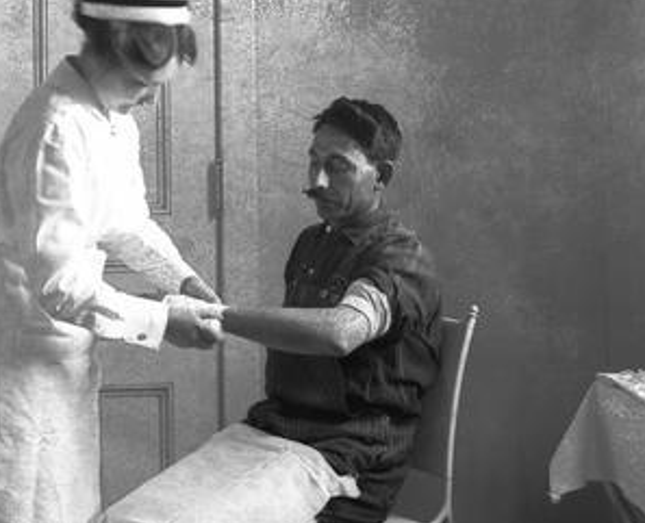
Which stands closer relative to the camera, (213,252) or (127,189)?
(127,189)

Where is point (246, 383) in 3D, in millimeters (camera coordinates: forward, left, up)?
(4839, 201, -322)

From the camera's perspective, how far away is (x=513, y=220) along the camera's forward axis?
4958 mm

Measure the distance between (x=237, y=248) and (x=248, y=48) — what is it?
0.52 meters

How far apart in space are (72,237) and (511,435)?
1995mm

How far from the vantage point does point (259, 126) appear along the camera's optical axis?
485 cm

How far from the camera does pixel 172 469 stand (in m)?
3.65

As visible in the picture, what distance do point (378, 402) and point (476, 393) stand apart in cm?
130

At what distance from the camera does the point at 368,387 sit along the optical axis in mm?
3689

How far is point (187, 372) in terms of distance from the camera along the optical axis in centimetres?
482

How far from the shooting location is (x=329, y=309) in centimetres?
356

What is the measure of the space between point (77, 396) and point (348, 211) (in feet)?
2.22

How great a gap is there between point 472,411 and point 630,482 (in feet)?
5.60

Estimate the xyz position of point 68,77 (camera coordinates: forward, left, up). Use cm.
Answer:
(344, 48, 35)

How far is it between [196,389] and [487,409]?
795 mm

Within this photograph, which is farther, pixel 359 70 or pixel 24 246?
pixel 359 70

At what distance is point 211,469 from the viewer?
11.8 ft

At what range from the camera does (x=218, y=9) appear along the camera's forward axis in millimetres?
4806

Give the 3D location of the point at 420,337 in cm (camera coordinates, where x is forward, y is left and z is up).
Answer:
(373, -20, -15)

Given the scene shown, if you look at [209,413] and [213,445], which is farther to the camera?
[209,413]

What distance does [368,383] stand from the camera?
12.1ft
